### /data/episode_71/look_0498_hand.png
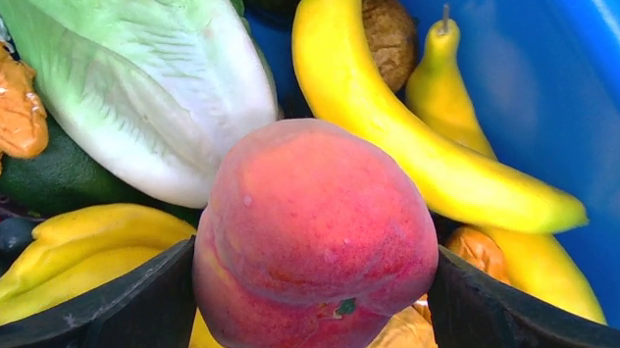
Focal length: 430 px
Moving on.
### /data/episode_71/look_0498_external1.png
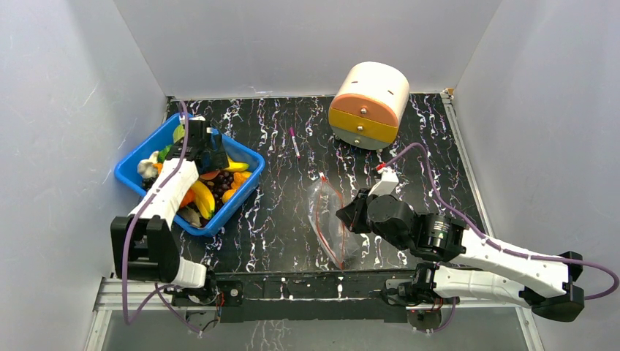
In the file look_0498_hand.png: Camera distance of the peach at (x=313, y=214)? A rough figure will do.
roughly 10 centimetres

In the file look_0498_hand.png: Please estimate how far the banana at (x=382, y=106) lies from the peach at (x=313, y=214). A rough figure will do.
roughly 9 centimetres

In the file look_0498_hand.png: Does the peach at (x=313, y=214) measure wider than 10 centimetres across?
nope

